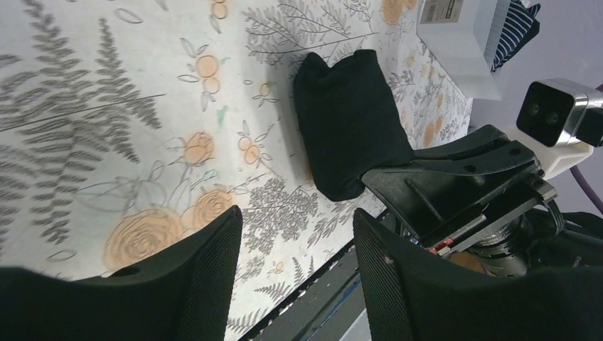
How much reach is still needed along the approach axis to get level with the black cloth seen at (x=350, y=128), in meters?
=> 0.067 meters
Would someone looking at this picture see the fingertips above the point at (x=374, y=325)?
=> yes
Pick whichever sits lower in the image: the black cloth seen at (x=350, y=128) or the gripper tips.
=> the gripper tips
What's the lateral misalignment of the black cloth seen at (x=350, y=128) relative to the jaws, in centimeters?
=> right by 3.3 centimeters
